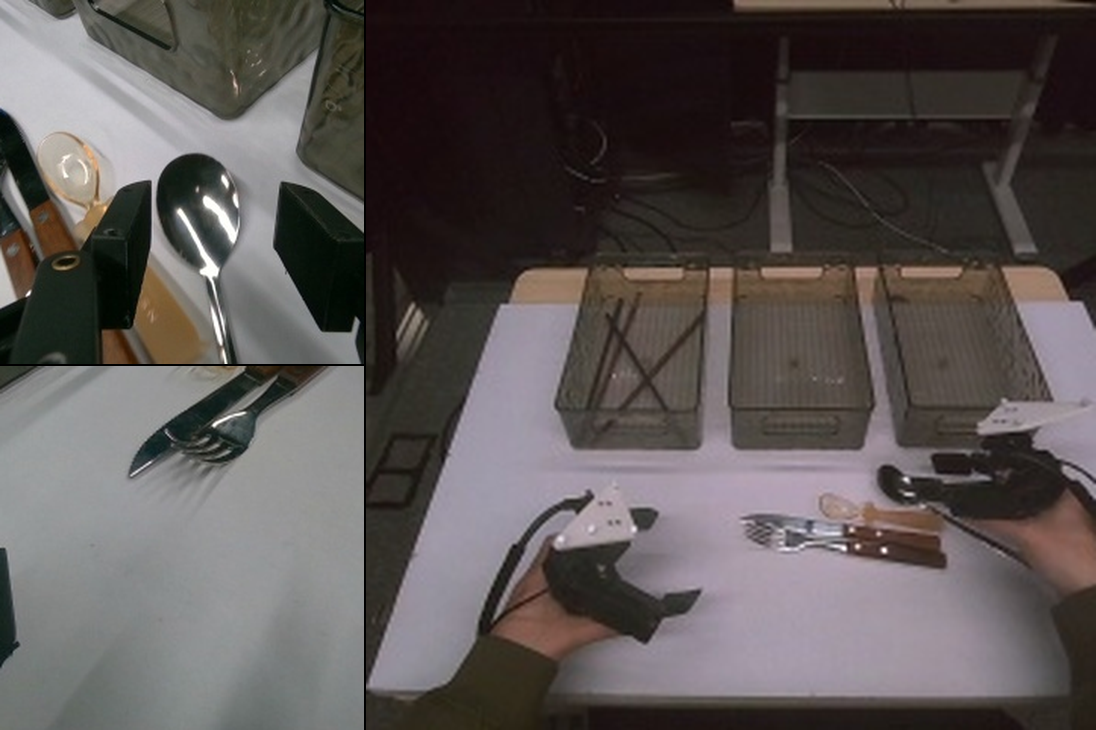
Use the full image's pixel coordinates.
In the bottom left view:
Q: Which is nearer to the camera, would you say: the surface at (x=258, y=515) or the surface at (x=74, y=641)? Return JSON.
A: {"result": "surface at (x=74, y=641)"}
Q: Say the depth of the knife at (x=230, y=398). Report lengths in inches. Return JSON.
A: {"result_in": 8.4}
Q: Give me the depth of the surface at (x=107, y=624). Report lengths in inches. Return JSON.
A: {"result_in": 5.3}
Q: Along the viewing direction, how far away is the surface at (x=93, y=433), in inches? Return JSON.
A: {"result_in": 7.5}
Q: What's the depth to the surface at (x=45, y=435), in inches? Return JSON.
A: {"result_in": 7.3}
